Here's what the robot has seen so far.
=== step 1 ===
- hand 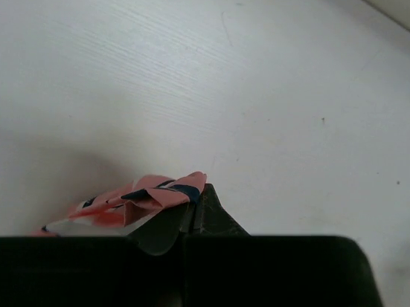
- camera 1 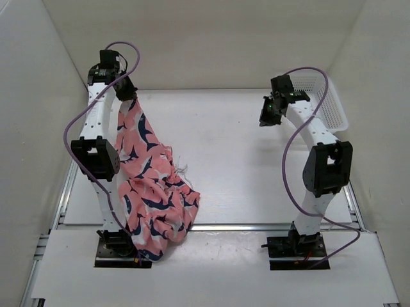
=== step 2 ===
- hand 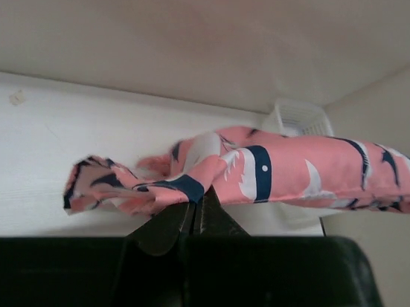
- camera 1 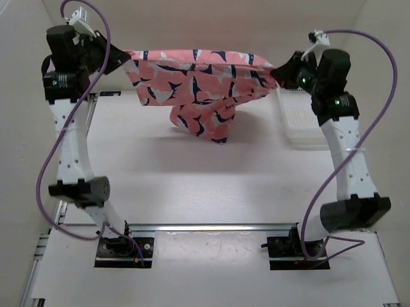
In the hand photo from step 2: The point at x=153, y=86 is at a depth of 0.687 m.
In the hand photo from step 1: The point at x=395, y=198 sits 0.499 m from the camera.
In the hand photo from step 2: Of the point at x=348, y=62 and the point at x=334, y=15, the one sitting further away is the point at x=348, y=62.
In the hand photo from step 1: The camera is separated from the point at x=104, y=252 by 0.033 m.
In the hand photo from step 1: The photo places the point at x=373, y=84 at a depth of 0.429 m.
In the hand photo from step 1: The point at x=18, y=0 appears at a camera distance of 0.280 m.
